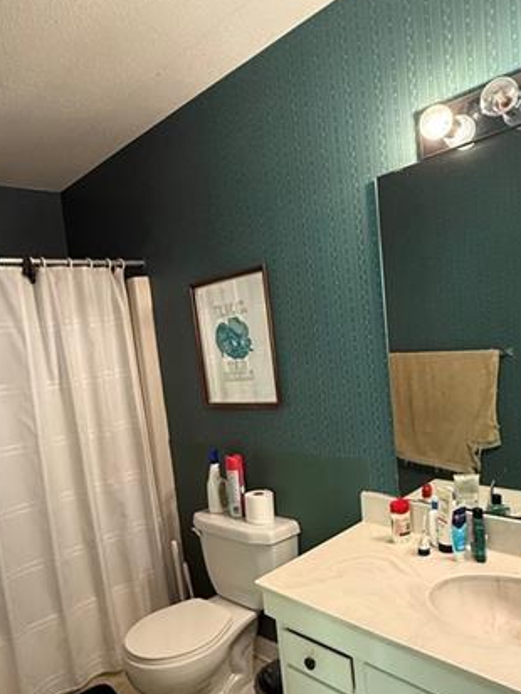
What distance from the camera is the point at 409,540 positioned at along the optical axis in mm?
1554

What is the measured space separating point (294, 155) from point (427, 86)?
0.47m

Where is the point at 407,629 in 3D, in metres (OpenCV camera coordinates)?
(0.32, 0.64, 1.11)

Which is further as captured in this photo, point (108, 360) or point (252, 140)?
point (108, 360)

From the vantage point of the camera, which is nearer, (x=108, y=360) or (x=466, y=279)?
(x=466, y=279)

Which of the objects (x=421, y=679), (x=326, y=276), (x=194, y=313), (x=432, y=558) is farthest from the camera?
(x=194, y=313)

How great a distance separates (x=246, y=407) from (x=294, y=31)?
1.31 meters

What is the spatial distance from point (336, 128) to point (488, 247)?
0.63 m

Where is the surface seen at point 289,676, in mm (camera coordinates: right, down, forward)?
(79, 934, 1356)

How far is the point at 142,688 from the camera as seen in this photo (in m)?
1.61

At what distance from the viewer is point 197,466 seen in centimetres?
239

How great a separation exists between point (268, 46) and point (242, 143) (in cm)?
31

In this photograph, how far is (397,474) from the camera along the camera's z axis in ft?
5.49

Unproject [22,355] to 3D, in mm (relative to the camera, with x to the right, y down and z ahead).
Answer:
(-1000, 48, 2079)

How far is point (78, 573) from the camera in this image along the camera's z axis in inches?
84.0

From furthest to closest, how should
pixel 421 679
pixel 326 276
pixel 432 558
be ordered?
pixel 326 276
pixel 432 558
pixel 421 679

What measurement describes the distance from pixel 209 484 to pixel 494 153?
5.06 ft

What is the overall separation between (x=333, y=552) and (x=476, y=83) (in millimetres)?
1343

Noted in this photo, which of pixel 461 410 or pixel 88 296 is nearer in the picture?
pixel 461 410

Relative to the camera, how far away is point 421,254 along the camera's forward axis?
1590 mm

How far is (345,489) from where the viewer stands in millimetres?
1819

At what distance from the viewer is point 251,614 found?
190 centimetres

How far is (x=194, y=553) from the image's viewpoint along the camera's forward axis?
7.98 feet
